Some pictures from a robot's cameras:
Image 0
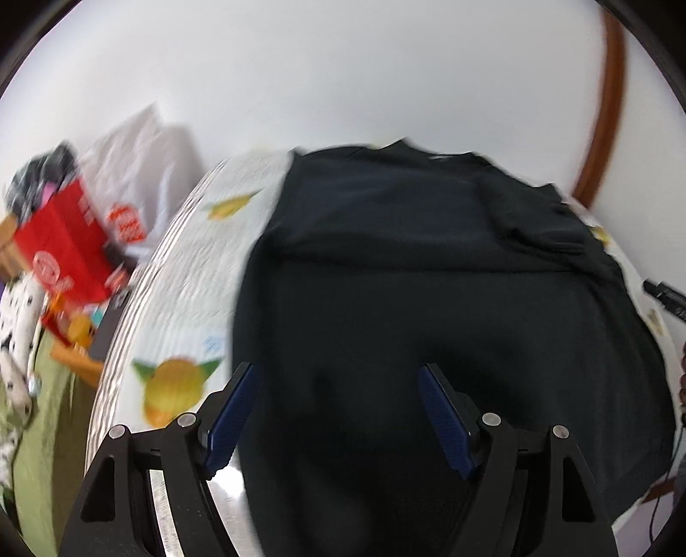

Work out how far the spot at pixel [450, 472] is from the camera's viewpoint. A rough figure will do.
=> 125mm
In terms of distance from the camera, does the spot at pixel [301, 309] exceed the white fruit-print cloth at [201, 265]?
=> No
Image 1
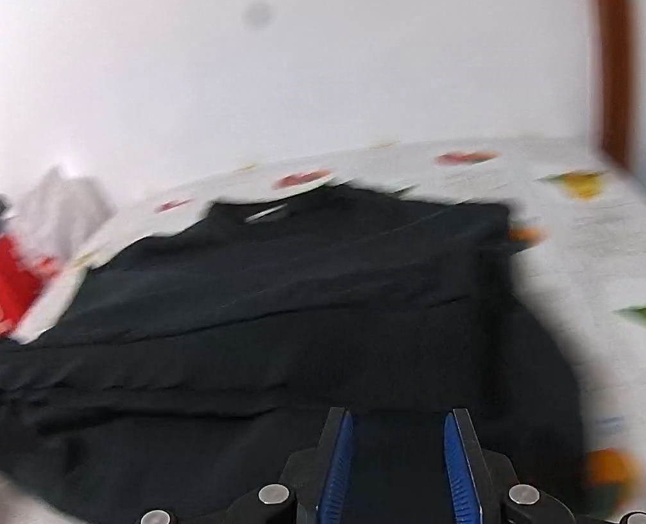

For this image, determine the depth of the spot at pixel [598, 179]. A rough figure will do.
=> 388mm
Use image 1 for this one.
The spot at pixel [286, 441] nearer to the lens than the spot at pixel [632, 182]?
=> Yes
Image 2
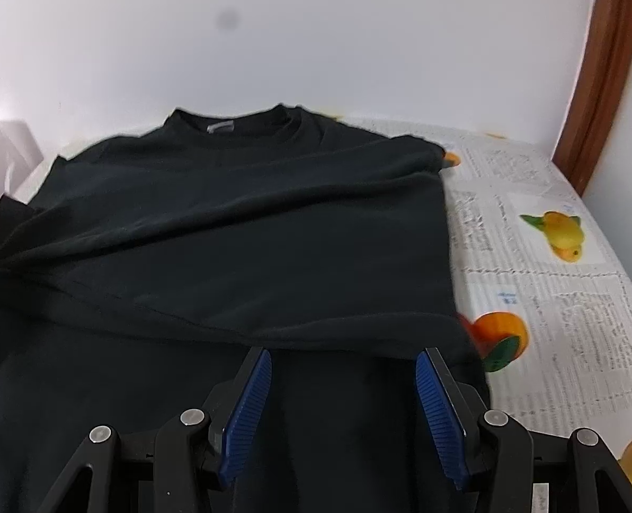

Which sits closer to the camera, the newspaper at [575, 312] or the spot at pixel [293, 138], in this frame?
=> The newspaper at [575, 312]
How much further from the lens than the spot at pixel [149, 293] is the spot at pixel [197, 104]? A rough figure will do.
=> 190mm
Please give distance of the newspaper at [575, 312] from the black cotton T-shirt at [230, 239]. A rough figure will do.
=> 280mm
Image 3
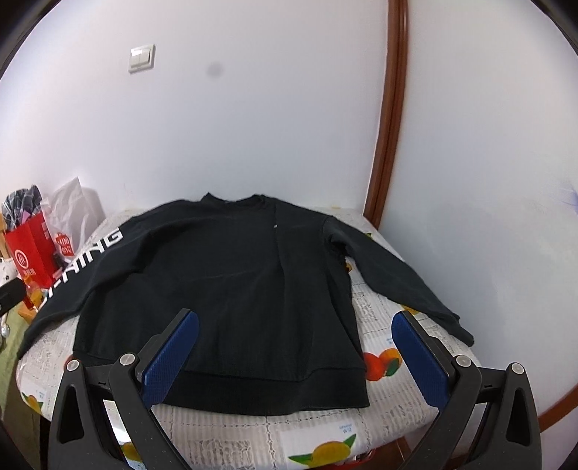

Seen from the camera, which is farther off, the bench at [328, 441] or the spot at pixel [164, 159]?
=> The spot at pixel [164, 159]
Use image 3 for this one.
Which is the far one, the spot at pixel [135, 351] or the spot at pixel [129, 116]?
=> The spot at pixel [129, 116]
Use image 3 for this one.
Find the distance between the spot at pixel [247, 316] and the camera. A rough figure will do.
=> 343mm
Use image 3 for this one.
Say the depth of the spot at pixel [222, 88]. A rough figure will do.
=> 550mm
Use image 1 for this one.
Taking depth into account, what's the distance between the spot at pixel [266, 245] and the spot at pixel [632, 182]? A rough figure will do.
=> 430mm
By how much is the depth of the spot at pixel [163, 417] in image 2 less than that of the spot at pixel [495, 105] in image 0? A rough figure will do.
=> 203mm
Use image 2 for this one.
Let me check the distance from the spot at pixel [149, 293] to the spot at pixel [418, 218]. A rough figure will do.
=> 207mm
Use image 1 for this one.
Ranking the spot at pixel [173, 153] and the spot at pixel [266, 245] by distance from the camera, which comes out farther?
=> The spot at pixel [173, 153]
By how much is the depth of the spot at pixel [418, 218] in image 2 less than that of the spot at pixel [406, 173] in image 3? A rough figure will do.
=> 369mm
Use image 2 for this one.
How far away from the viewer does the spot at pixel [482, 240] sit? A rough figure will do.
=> 256mm
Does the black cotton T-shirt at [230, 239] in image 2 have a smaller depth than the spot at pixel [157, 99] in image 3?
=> Yes
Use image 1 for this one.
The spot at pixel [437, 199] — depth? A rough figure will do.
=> 409mm
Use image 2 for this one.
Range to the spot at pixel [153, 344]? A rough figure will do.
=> 189mm
